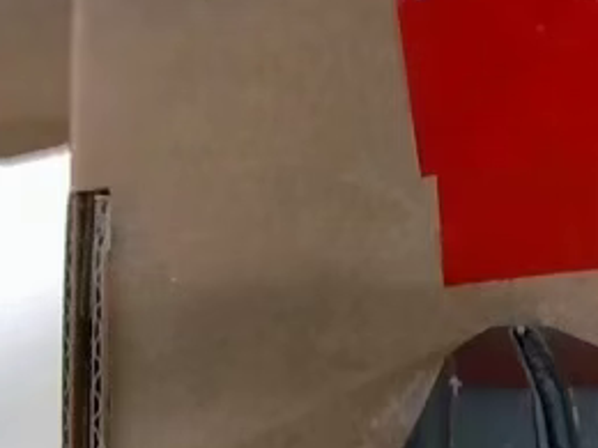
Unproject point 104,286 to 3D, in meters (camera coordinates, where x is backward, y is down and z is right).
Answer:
(-0.105, 0.007, -0.021)

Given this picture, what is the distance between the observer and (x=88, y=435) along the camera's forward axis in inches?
3.98

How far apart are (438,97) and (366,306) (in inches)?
1.03

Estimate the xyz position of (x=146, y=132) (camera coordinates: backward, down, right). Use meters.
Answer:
(-0.110, -0.010, -0.017)

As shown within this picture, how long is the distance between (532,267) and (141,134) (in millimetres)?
47

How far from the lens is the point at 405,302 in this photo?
0.099 metres

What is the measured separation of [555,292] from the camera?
0.321ft

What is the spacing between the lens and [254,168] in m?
0.106

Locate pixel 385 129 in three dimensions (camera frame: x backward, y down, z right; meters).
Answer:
(-0.106, -0.011, 0.010)

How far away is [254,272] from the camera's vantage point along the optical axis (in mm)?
103

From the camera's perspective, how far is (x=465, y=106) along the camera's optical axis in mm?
105

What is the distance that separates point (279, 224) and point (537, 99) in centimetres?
3.3

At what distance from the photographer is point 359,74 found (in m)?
0.108

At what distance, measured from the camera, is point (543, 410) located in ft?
0.236

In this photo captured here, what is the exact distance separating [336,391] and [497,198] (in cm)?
2.8

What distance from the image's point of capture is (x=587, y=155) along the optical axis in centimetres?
10.2
